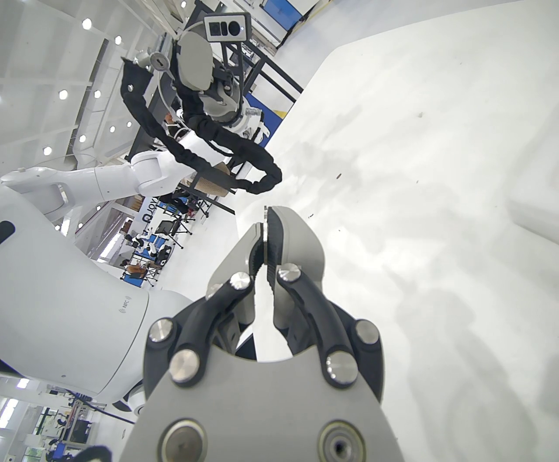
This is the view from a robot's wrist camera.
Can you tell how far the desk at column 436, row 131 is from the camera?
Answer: 9.3 in
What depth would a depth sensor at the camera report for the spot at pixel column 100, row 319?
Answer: 13.7 in
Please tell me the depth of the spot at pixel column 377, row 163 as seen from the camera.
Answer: 11.6 in
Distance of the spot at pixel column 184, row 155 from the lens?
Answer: 11.1 in
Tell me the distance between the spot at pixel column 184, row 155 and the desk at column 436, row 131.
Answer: 12.6 in
